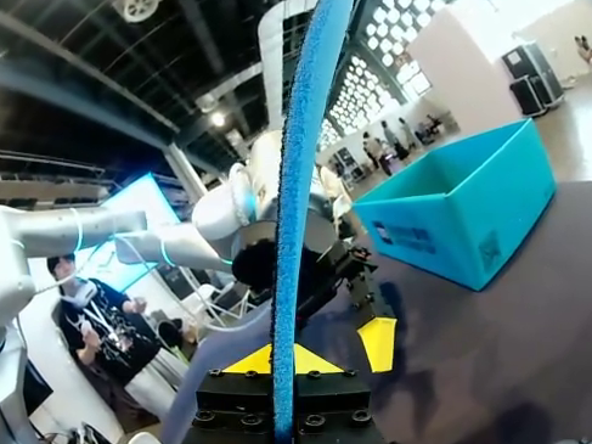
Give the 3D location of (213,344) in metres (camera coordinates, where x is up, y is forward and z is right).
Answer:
(-0.387, 0.718, -0.263)

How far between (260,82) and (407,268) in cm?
721.6

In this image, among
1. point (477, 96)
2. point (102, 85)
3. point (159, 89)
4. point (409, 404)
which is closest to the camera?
point (409, 404)

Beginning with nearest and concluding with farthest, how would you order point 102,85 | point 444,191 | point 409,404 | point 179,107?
point 409,404, point 444,191, point 102,85, point 179,107

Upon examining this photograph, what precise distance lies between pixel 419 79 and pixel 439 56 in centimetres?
112.0

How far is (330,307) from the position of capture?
518 mm

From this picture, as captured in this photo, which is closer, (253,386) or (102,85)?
(253,386)

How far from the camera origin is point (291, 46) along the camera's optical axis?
18.760 feet

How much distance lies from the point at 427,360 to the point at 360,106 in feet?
26.153

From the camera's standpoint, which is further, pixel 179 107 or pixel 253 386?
pixel 179 107

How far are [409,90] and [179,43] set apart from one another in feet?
18.407

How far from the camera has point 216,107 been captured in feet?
21.192

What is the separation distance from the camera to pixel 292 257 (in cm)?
6.4

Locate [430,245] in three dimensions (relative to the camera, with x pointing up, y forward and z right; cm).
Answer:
(-3.0, 34.6, 20.3)

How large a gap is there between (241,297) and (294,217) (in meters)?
2.714

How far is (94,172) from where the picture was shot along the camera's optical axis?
489.7 cm

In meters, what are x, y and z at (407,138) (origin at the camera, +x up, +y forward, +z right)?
(2.417, 6.462, 3.126)

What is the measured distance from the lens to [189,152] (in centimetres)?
707.0

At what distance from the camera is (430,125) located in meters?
5.799

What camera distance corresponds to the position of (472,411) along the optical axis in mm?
136

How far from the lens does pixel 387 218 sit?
0.453 m

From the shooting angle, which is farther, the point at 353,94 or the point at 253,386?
the point at 353,94

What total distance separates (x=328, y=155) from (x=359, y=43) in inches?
146.91
